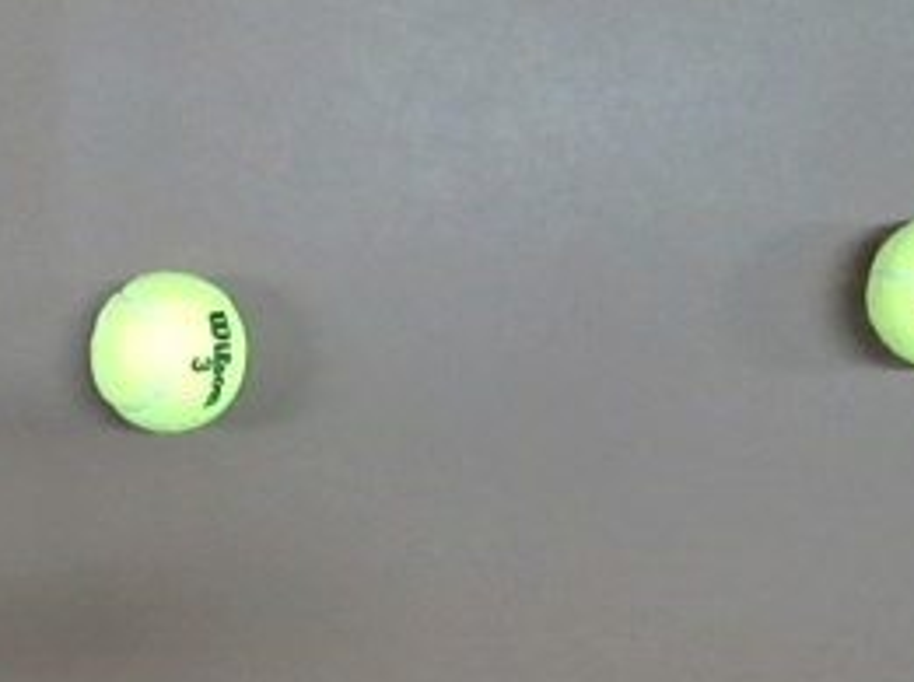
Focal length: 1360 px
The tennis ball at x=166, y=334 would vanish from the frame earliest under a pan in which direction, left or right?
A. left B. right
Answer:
B. right
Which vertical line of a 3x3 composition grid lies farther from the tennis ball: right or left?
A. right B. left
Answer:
A. right
